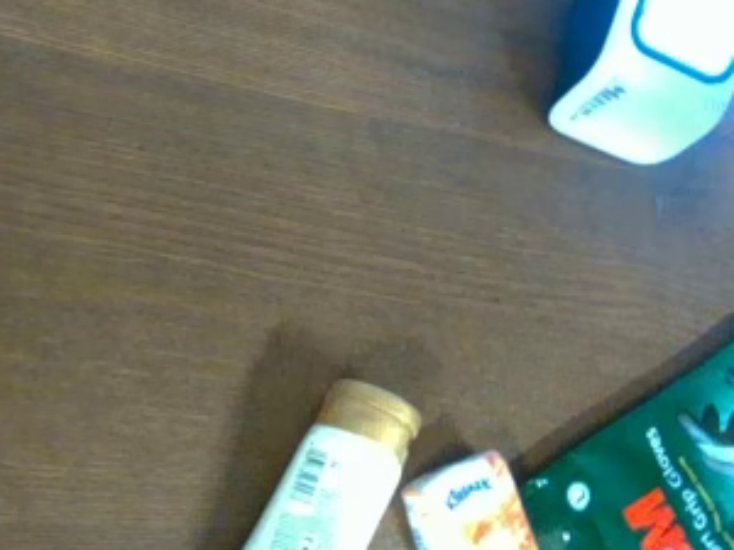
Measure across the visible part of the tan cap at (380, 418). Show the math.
Physical size ≈ 4.6 cm
Edge pixels: (327, 393), (415, 435)
Apparent size = sqrt((415 - 327)^2 + (435 - 393)^2) = 98 px
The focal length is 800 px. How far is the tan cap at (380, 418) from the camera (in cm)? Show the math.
Depth = focal length * physical size / apparent size = 800 * 4.6 / 98 = 37.6 cm
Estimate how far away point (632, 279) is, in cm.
48.8
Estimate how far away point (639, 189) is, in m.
0.503
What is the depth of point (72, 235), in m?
0.384
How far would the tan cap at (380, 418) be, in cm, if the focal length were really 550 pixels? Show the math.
Depth = focal length * physical size / apparent size = 550 * 4.6 / 98 = 25.8 cm
